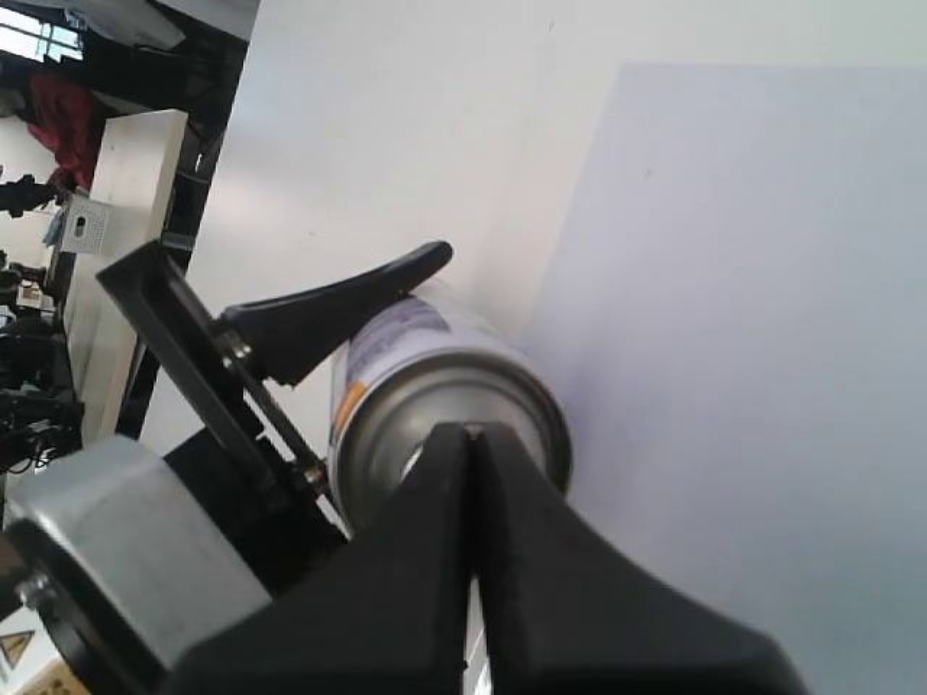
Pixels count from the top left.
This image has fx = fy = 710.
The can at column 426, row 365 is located 32 mm from the end effector's fingertips.
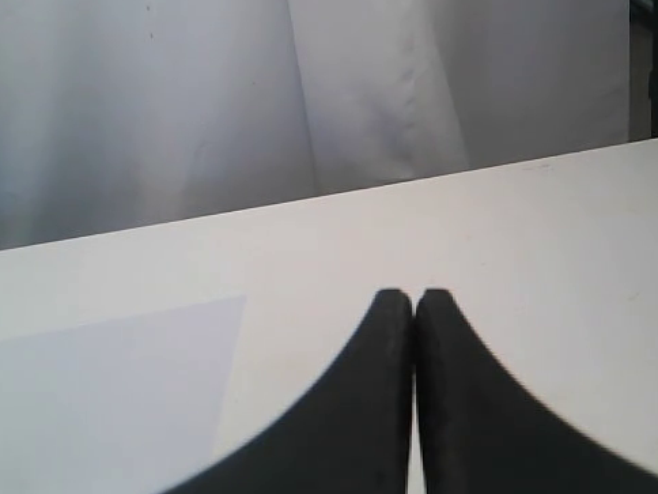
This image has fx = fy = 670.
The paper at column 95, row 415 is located 417 mm from the end effector's fingertips.
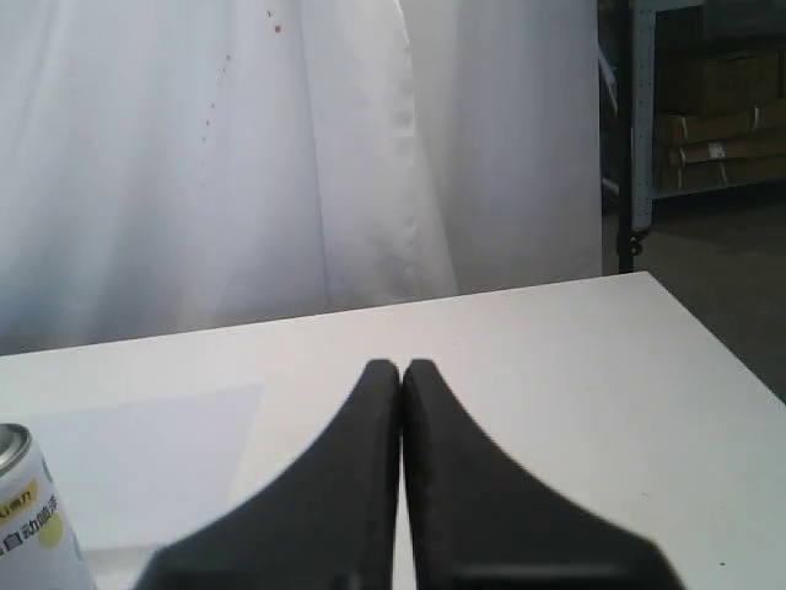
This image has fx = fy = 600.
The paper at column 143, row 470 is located 436 mm from the end effector's fingertips.
